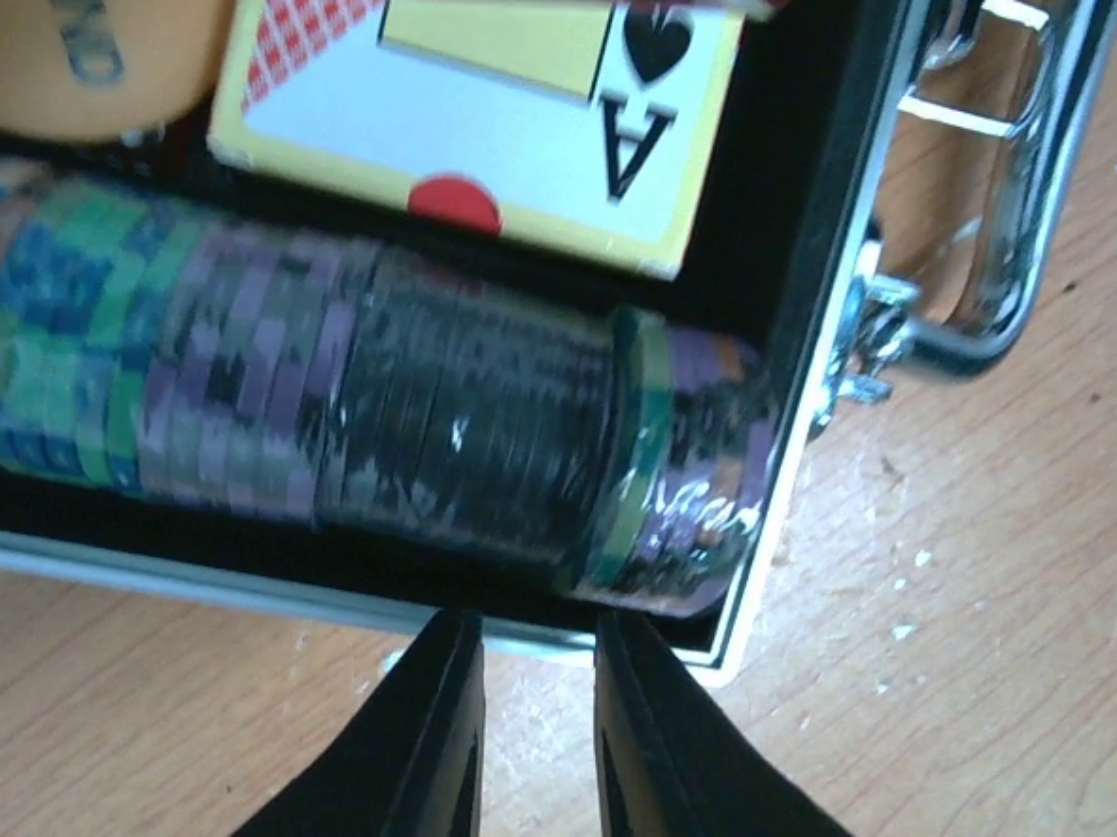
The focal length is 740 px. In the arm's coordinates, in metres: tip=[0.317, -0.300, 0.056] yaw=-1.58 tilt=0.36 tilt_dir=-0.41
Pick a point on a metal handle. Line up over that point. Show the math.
Metal handle: pixel (962, 346)
Where the gripper would land: (533, 633)
Error right in the picture ≈ 0.071 m
Error up in the picture ≈ 0.039 m
Picture right, in the arm's axes = (cos(yaw), sin(yaw)) = (cos(-1.58), sin(-1.58)) = (-0.009, -1.000)
Picture up, in the arm's axes = (-sin(yaw), cos(yaw)) = (1.000, -0.009)
Move = error right · picture right + error up · picture up = 0.071 · (-0.009, -1.000) + 0.039 · (1.000, -0.009) = (0.038, -0.071) m
Target = tip + move = (0.317, -0.300) + (0.038, -0.071) = (0.355, -0.371) m
Length of the move = √(0.038² + (-0.071)²) = 0.081 m
Already lined up (within 0.02 m)? 0.081 ≥ 0.02, so no
